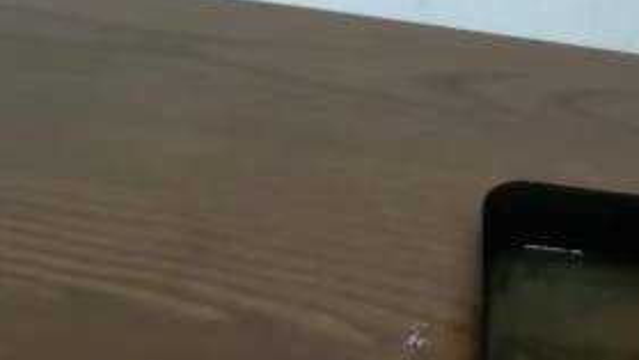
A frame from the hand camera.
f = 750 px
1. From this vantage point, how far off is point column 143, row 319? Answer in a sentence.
Relative to the camera, point column 143, row 319 sits at a depth of 33.5 cm.
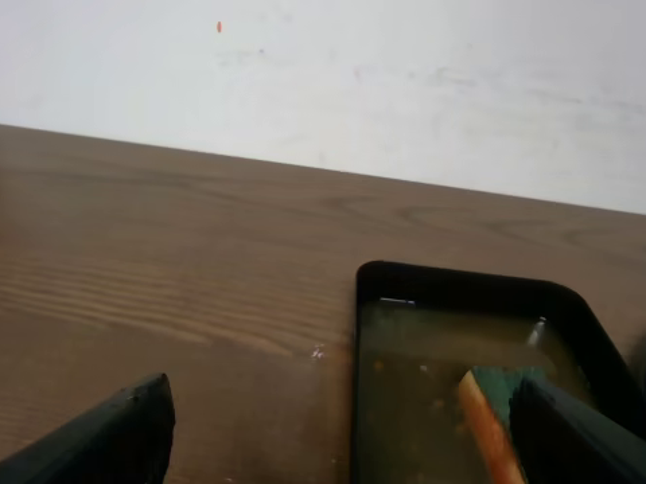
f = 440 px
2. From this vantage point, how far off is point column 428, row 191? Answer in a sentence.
Relative to the camera, point column 428, row 191 sits at a depth of 58.5 cm.
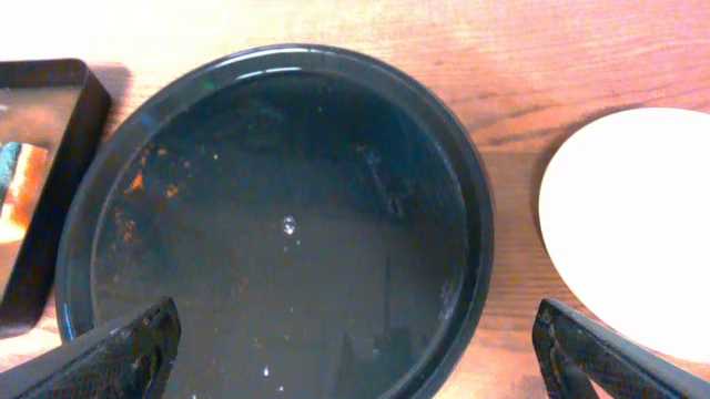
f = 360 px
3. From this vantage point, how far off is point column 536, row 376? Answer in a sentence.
Relative to the camera, point column 536, row 376 sits at a depth of 25.3 cm.
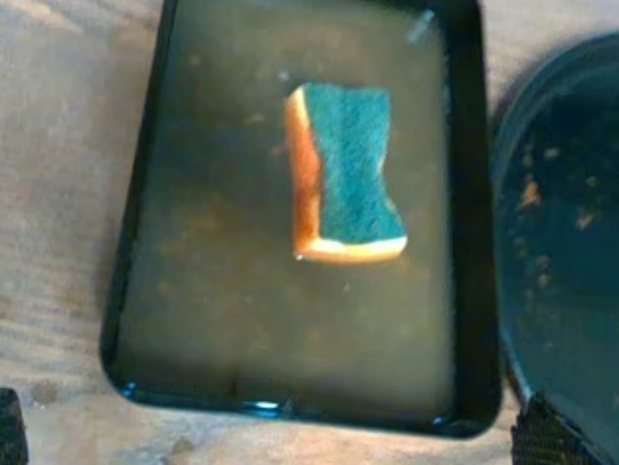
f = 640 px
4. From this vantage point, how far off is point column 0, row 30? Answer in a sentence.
Relative to the camera, point column 0, row 30 sits at a depth of 32.6 cm.
